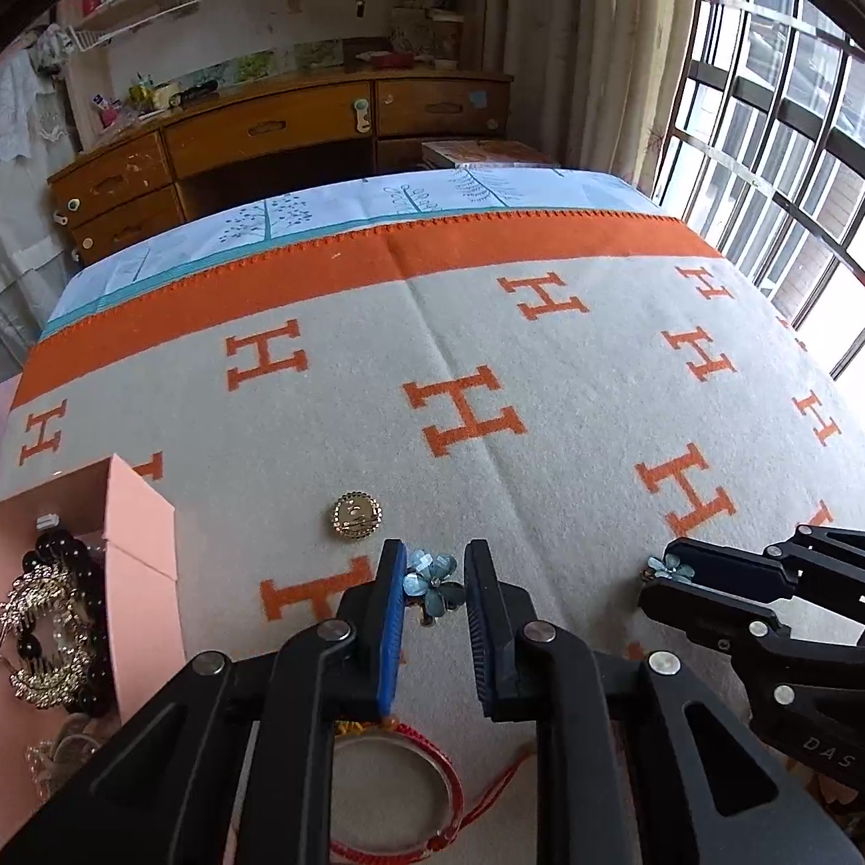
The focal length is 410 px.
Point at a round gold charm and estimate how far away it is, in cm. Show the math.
Pixel: (356, 514)
Edge pixels: (330, 516), (381, 516)
Span in the image = 381 - 330 = 51 px
Real span: about 2.1 cm
Distance = focal length * real span / span in the image = 410 * 2.1 / 51 = 16.9 cm
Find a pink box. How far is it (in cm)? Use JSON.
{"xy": [140, 525], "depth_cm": 12.8}
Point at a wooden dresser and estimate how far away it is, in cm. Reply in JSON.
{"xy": [269, 134], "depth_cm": 67.5}
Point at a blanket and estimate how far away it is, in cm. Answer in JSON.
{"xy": [563, 371], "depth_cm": 20.7}
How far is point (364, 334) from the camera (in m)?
0.218
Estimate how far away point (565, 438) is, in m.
0.185
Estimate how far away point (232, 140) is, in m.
0.655
